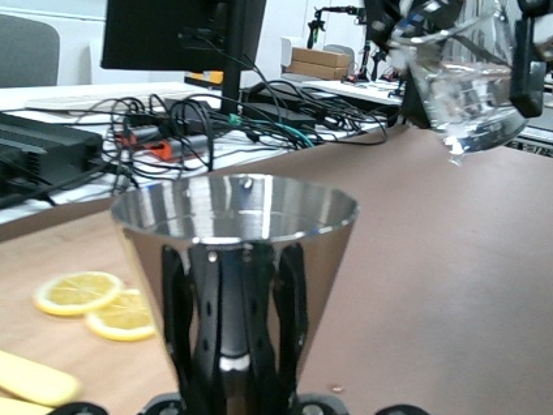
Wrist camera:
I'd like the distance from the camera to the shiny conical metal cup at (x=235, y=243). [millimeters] About 78 mm from the camera.
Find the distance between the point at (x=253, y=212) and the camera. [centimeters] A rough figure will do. Around 11 cm.
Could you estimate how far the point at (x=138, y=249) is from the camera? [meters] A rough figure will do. It's about 0.08 m away.
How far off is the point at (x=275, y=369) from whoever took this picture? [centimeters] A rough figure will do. 9 cm, roughly.
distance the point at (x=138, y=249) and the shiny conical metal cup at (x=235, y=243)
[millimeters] The distance is about 18 mm.
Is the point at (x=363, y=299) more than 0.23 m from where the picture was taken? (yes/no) yes
